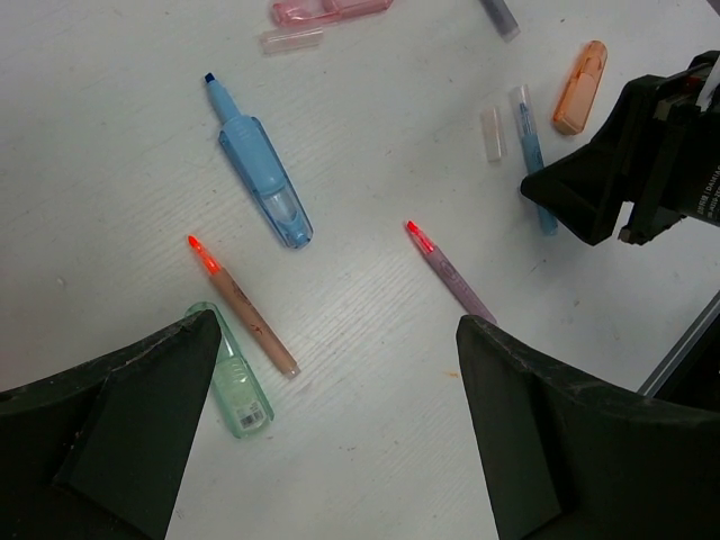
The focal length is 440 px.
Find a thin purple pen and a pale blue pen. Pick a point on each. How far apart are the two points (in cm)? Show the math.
Thin purple pen: pixel (431, 252), depth ≈ 31.3 cm
Pale blue pen: pixel (245, 143), depth ≈ 26.3 cm
Offset across the image ≈ 13.5 cm
Depth offset = 31.3 - 26.3 = 5.0 cm
Distance = √(offset across the image² + depth offset²) = √(13.5² + 5.0²) = 14.4 cm
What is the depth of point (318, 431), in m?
0.291
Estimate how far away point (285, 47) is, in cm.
28.4
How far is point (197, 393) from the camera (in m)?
0.134
